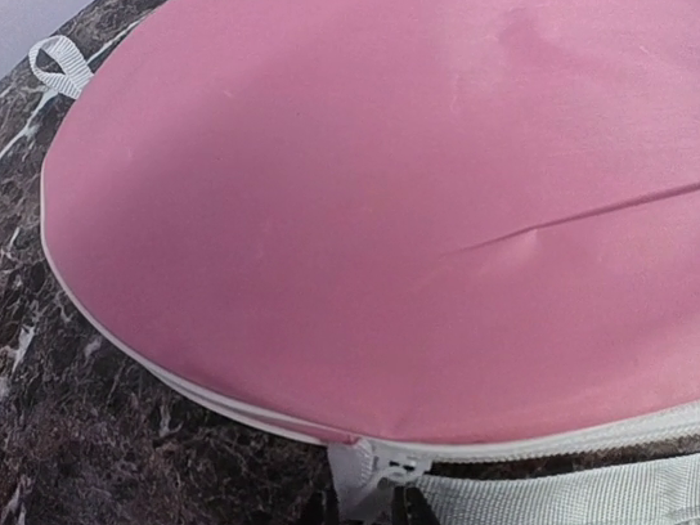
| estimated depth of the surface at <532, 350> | 10.3 centimetres. |
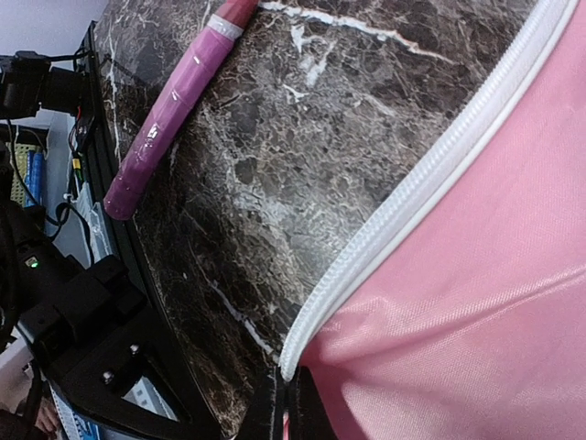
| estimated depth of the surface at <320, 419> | 6.4 centimetres. |
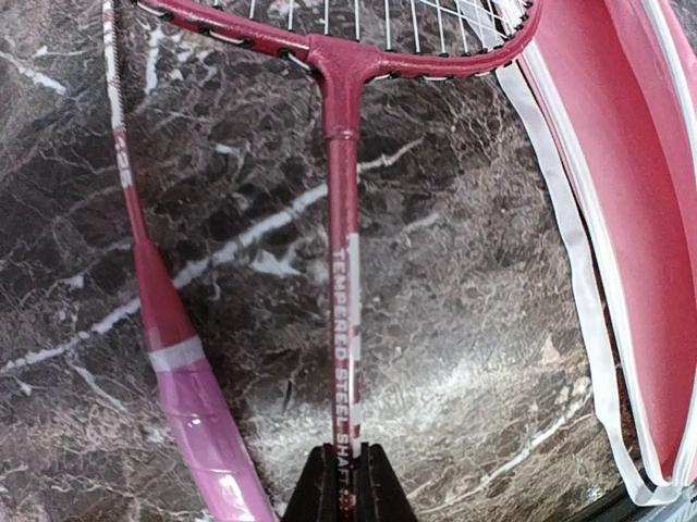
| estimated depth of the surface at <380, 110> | 16.2 centimetres. |
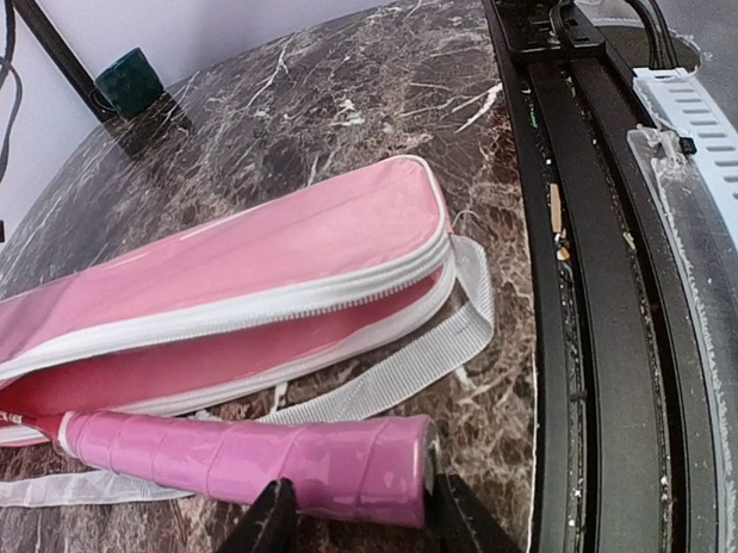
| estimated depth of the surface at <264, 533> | 6.6 centimetres. |
